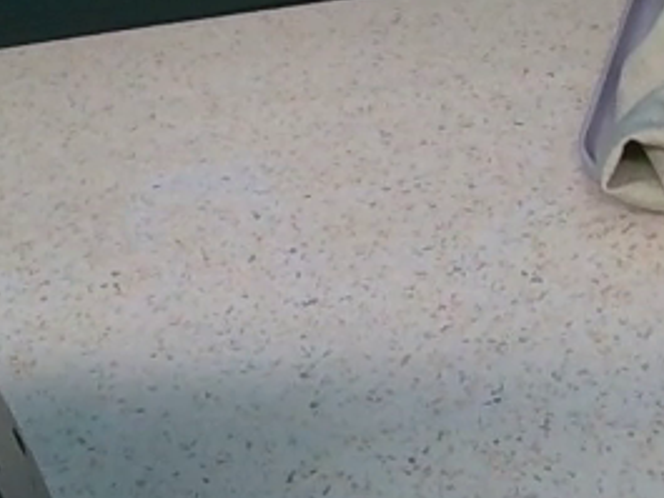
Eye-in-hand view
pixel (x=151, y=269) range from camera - 49 cm.
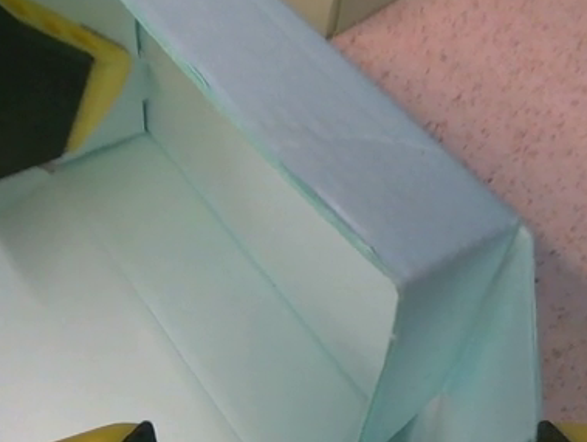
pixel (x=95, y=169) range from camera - 25 cm.
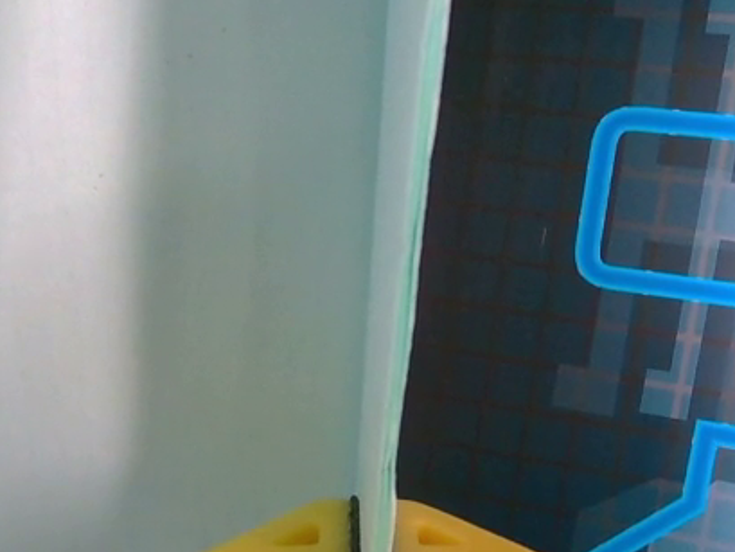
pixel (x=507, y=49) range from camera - 52 cm.
